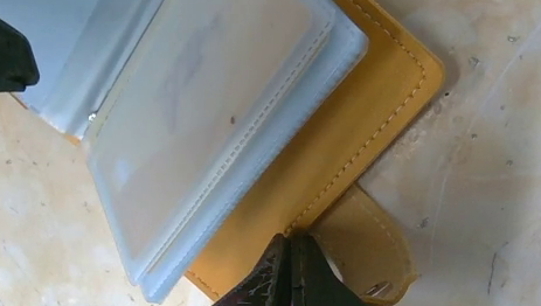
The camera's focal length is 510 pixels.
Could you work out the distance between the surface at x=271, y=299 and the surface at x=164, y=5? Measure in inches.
Roughly 3.8 inches in a straight line.
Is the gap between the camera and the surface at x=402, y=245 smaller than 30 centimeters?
yes
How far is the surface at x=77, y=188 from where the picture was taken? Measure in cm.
Close to 19.2 centimeters.
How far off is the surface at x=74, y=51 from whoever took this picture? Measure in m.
About 0.167 meters from the camera.
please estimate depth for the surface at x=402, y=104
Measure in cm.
Its depth is about 12.9 centimeters.
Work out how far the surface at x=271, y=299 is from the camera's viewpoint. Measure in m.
Maybe 0.093 meters.
